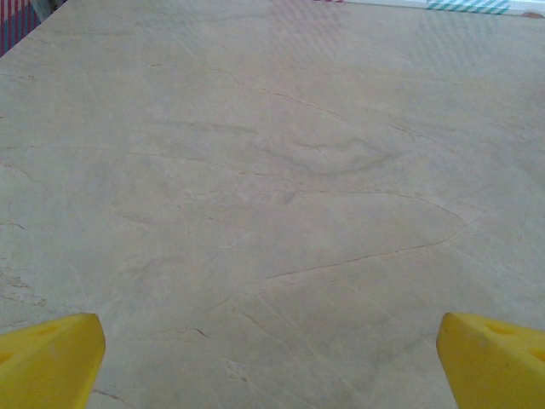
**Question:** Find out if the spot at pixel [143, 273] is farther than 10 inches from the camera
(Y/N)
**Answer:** N

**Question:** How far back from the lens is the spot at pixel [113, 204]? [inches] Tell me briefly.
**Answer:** 7.5 inches.

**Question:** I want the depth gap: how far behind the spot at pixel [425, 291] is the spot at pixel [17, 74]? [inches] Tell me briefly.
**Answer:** Looks like 4.1 inches.

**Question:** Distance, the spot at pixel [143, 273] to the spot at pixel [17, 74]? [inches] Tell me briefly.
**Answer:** Just about 8.9 inches.

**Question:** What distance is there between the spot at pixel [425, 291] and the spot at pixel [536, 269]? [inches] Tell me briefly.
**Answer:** 2.5 inches or so.

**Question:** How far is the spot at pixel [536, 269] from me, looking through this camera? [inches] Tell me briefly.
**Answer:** Its depth is about 6.8 inches.

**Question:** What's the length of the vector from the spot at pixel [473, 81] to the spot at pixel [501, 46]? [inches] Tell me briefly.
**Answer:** I get 3.1 inches.

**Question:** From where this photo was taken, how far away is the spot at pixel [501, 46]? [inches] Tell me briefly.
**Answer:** The spot at pixel [501, 46] sits about 12.5 inches away.

